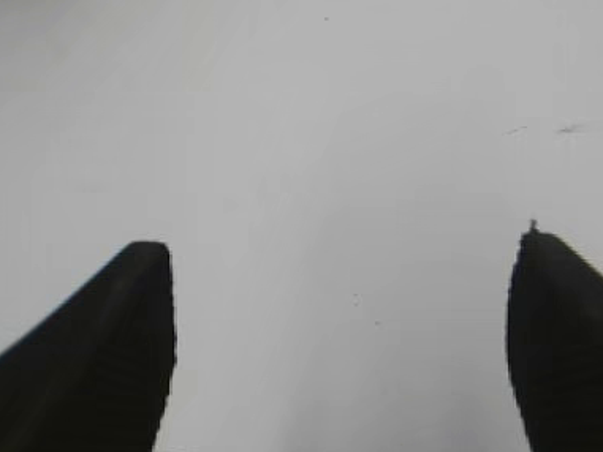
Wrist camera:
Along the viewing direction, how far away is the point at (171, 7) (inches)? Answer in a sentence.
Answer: Along the camera's viewing axis, the point at (171, 7) is 16.9 in out.
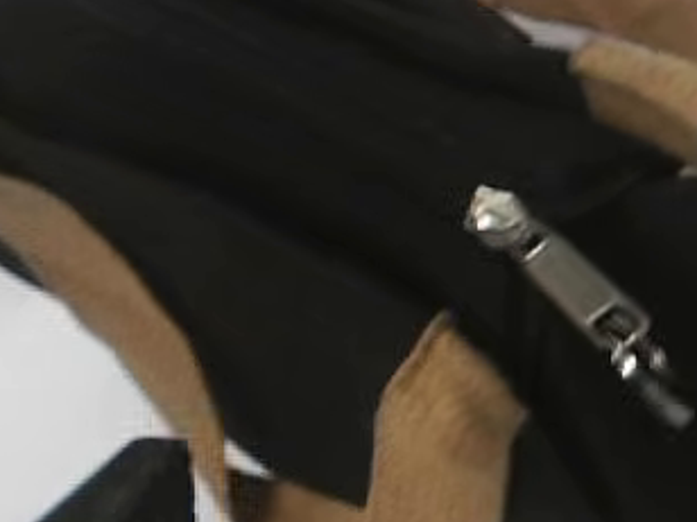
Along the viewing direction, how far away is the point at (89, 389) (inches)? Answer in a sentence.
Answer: Along the camera's viewing axis, the point at (89, 389) is 16.9 in out.
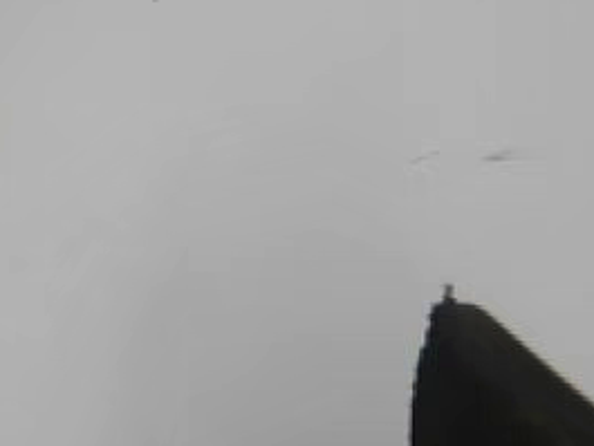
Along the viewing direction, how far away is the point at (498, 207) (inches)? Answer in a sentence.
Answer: Along the camera's viewing axis, the point at (498, 207) is 15.4 in out.
